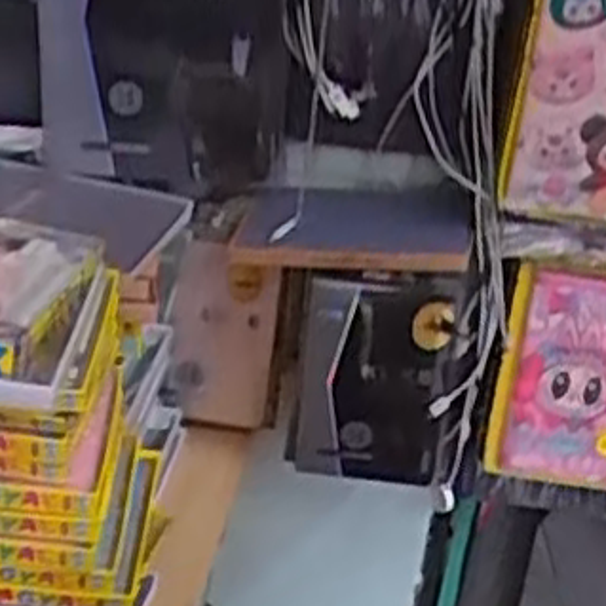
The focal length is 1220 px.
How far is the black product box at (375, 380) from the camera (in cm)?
120.6
